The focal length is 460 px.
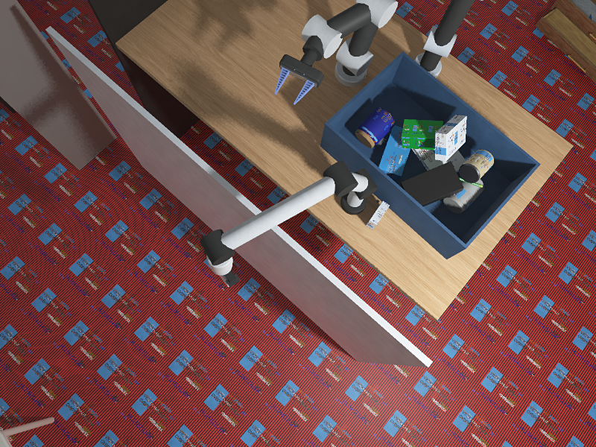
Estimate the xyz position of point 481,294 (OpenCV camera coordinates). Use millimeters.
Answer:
(993, 385, 2480)

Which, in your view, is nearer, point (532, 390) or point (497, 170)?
point (497, 170)

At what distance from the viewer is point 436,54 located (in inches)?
64.68

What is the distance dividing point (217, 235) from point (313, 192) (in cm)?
27.9

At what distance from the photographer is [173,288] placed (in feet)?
7.92

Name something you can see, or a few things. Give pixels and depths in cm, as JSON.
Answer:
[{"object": "box", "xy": [450, 137], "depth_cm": 146.8}]

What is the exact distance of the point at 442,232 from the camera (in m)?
1.45

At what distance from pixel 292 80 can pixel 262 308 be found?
3.944 ft

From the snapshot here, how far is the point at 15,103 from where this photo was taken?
6.265 ft

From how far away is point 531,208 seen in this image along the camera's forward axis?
2630 millimetres

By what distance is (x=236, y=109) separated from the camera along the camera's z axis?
5.578 feet

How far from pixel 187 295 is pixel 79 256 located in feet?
2.02

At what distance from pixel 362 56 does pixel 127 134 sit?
1.08 meters

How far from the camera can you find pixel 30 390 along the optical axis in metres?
2.25

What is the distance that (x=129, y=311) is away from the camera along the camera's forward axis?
93.40 inches

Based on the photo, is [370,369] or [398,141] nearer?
[398,141]

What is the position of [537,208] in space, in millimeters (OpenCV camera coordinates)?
(1375, -88, 2633)

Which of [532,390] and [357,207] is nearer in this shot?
[357,207]
